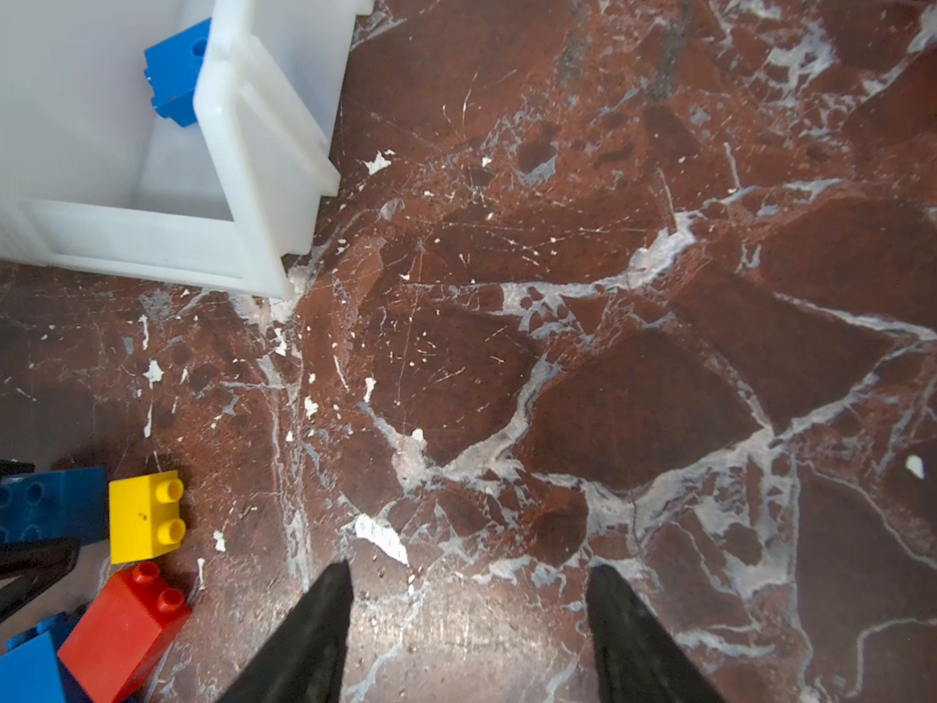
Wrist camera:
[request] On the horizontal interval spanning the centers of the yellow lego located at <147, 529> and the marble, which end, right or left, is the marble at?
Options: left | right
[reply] right
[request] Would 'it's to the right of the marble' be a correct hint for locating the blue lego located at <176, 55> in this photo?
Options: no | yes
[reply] no
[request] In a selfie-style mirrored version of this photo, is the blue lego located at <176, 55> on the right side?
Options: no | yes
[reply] yes
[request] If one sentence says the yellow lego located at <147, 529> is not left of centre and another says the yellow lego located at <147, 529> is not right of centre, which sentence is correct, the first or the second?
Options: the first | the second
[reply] the second
